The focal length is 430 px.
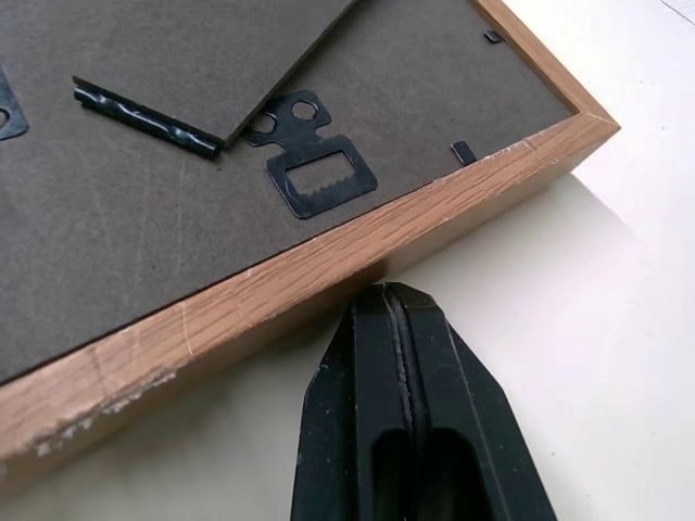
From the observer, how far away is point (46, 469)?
0.073 metres

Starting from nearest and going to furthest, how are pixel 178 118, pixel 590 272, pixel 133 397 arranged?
1. pixel 133 397
2. pixel 178 118
3. pixel 590 272

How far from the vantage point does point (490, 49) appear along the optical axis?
0.130 metres

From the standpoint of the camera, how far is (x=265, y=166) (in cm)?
9.1

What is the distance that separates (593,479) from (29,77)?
0.148 metres

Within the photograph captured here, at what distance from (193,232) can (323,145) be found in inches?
1.45

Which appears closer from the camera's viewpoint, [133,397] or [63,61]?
[133,397]

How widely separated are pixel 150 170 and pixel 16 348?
3.8 cm

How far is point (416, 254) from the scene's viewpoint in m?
0.098

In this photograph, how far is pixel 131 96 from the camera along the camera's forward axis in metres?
0.088

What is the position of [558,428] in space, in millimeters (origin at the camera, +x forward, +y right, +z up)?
(98, 50, -39)

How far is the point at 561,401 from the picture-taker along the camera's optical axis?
102 mm

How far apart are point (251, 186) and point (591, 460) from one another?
97 millimetres

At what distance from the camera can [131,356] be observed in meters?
0.065

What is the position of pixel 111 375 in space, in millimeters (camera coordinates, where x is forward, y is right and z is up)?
(63, -34, -17)

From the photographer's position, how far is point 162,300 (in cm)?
7.2

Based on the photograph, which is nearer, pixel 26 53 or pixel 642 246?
pixel 26 53

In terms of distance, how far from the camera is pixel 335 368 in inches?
2.68

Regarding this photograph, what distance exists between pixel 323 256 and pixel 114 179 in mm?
43

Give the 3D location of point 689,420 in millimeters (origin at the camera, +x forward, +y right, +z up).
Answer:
(104, 85, -40)

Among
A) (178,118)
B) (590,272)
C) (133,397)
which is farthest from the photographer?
(590,272)

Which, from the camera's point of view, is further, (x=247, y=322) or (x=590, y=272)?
(x=590, y=272)

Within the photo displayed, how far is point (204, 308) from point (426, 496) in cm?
4.4
